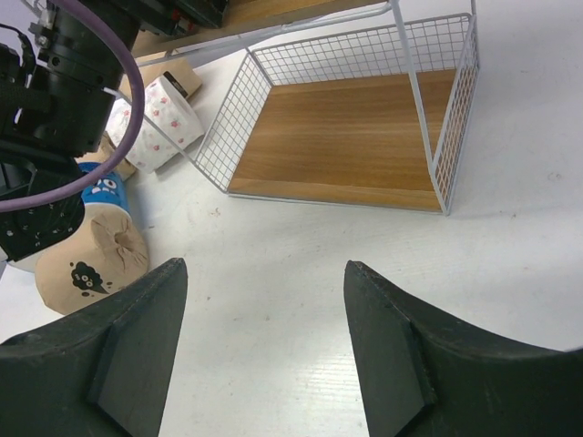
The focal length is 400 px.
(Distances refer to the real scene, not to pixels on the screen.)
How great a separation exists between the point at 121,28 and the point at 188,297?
0.342 metres

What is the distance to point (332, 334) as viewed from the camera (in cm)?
40.8

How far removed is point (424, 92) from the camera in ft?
1.579

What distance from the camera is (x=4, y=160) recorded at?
26.2 cm

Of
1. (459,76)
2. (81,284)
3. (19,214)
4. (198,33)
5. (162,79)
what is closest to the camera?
(19,214)

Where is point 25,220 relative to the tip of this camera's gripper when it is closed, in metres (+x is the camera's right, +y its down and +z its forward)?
(-0.184, -0.016, 0.127)

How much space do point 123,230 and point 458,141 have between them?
449mm

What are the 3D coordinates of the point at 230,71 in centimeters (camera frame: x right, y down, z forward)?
(-11.2, -26.6, 70.9)

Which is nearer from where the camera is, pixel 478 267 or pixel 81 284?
pixel 478 267

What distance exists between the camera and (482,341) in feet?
0.247

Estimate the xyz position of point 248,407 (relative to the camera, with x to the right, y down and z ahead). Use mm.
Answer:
(-46, 198, 411)

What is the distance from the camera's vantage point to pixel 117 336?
0.080 meters

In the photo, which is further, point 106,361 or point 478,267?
point 478,267

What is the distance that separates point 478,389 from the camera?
0.056 meters

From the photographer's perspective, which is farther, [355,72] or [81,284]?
[355,72]

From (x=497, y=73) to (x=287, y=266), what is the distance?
32.9 centimetres

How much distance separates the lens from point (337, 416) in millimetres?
369

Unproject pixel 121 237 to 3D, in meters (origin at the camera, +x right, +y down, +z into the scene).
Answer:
(-0.242, 0.027, 0.550)

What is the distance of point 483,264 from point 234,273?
28.1 centimetres

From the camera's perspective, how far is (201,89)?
724 mm

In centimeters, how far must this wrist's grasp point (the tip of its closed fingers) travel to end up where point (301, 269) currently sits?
31.4

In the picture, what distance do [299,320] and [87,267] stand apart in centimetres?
28.3

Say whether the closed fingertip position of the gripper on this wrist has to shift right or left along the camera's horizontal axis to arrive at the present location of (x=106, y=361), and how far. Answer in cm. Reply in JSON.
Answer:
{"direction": "left", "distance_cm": 2.6}

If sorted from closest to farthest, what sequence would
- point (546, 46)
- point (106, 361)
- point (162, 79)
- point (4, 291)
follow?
point (106, 361)
point (546, 46)
point (162, 79)
point (4, 291)

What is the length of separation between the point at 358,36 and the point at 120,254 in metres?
0.460

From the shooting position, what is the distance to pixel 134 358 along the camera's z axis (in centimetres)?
9.1

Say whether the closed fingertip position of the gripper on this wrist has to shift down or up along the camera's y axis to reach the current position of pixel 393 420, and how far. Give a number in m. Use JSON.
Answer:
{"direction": "down", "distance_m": 0.029}
